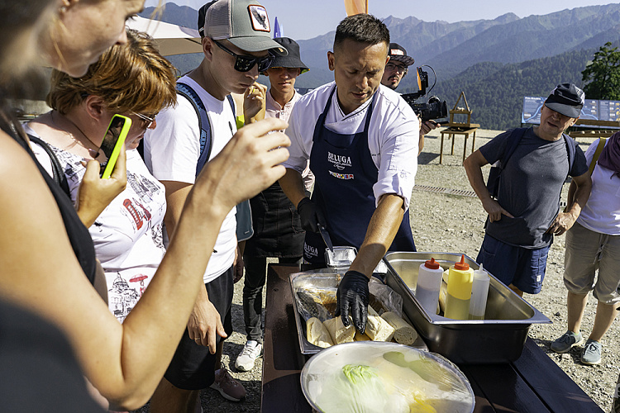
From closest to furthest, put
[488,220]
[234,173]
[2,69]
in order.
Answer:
[2,69], [234,173], [488,220]

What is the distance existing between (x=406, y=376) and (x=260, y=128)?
79 centimetres

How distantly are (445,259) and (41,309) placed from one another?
159cm

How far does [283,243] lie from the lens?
129 inches

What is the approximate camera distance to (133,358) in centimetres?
68

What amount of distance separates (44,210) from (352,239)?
1.81m

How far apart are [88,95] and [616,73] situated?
30391 millimetres

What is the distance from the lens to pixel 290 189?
2.38 meters

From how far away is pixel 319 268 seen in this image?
194 cm

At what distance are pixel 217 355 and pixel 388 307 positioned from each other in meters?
1.25

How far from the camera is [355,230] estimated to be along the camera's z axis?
7.44 feet

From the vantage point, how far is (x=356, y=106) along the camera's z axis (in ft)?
7.06

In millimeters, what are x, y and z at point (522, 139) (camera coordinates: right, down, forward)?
(1583, -503, 3049)

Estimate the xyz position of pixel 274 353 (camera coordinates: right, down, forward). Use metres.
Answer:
(-0.12, 0.49, 1.35)

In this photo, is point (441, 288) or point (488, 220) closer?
point (441, 288)

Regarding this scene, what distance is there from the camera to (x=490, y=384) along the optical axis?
124 cm

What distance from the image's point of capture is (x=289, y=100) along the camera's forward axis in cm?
368

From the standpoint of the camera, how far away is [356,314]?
4.46ft

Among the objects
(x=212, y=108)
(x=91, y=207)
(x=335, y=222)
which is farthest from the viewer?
(x=335, y=222)

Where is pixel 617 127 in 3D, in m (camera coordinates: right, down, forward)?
(8.40, -2.16, 11.17)

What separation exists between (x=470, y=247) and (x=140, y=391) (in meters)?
5.27

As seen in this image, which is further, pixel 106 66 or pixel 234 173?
pixel 106 66

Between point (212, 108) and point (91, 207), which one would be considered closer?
point (91, 207)
